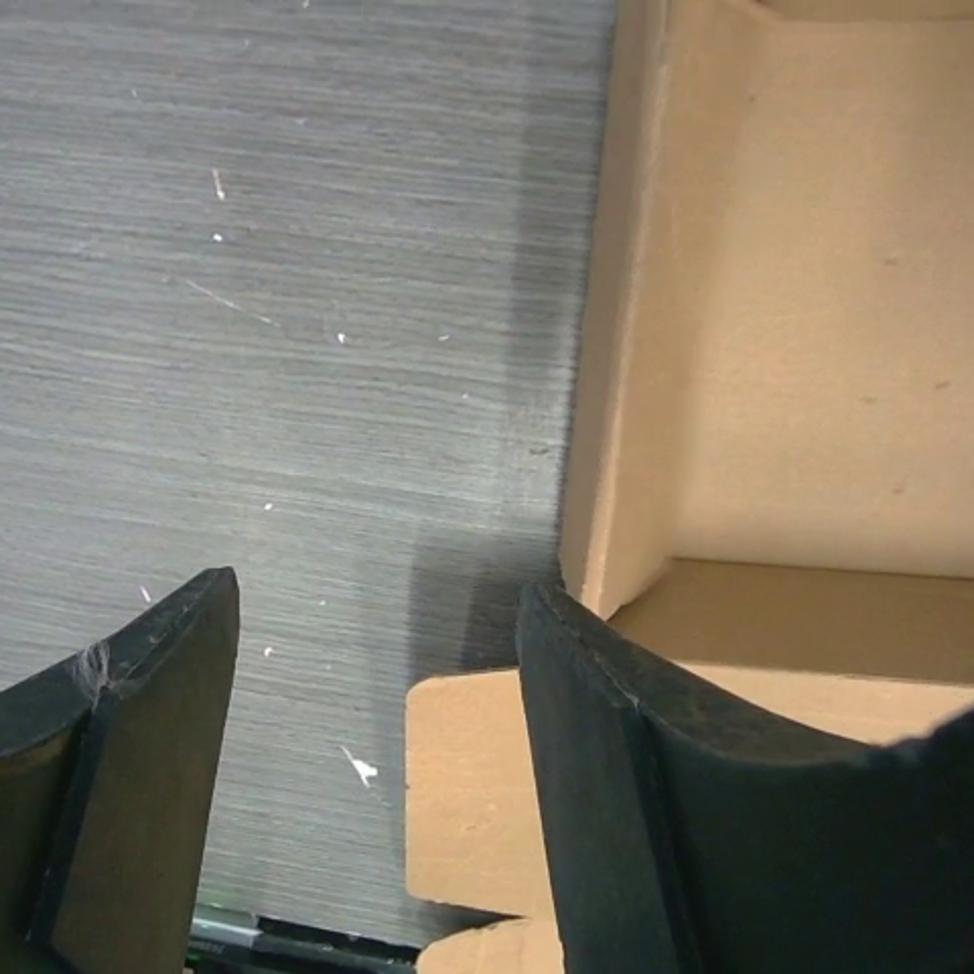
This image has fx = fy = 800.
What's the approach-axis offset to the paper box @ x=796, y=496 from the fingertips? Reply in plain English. Along where the gripper points, the separation between its tips and the paper box @ x=796, y=496 is 0.096 meters.
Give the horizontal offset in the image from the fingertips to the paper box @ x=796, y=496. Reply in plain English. Relative to the jaws, the side-to-side position of the paper box @ x=796, y=496 is 0.150 meters right.
